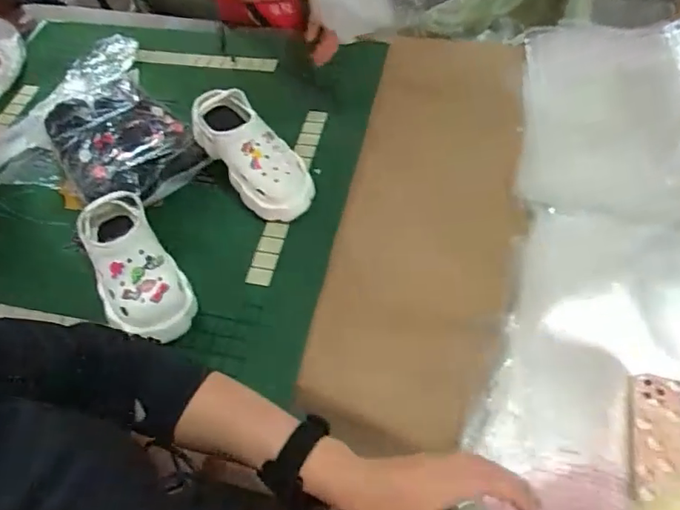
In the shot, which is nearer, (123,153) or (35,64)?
(123,153)

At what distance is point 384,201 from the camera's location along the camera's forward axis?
38.58 inches

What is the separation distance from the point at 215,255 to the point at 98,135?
11.19 inches

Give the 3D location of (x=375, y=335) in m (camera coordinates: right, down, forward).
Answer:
(0.050, 0.114, 0.764)

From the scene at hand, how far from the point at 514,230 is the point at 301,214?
338 millimetres

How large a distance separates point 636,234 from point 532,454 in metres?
0.373

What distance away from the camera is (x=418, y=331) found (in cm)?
75.5

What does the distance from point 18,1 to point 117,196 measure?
80.7 cm

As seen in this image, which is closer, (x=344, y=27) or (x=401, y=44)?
(x=344, y=27)

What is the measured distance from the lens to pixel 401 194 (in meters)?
0.968

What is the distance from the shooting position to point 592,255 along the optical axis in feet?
2.634

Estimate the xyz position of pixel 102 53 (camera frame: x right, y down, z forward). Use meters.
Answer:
(-0.500, -0.425, 1.134)

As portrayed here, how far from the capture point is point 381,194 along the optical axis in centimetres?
98.5

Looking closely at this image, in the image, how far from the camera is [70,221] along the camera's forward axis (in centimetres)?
93.5

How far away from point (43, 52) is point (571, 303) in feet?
3.791

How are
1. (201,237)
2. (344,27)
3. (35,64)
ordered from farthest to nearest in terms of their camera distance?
1. (35,64)
2. (201,237)
3. (344,27)

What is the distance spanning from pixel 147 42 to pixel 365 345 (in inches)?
32.99

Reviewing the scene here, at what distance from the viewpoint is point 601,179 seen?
0.908 meters

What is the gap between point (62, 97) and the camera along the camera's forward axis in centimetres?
94.6

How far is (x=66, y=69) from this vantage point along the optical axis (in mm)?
1123

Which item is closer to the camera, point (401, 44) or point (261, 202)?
point (261, 202)

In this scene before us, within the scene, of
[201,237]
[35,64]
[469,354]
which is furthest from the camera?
[35,64]

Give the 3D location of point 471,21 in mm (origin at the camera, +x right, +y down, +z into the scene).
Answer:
(318, -566, 1302)
